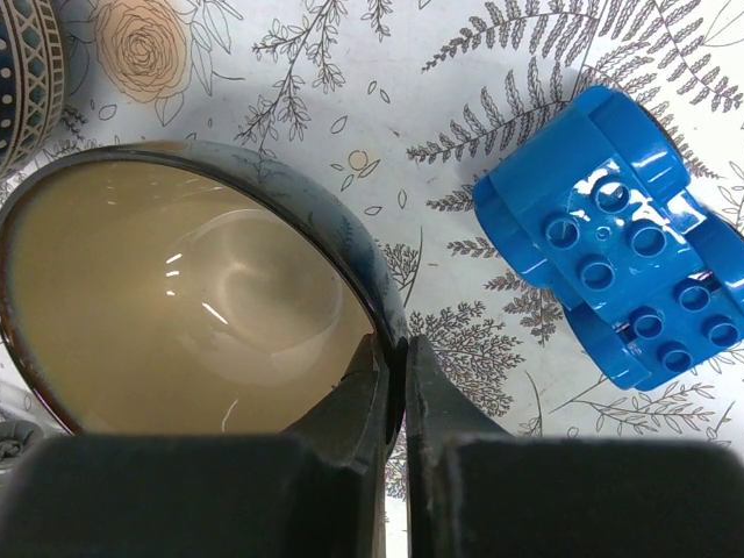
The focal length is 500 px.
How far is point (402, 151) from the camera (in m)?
0.181
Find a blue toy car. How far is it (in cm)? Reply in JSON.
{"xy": [600, 229], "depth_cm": 13.9}
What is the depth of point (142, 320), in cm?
17.5
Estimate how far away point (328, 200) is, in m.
0.130
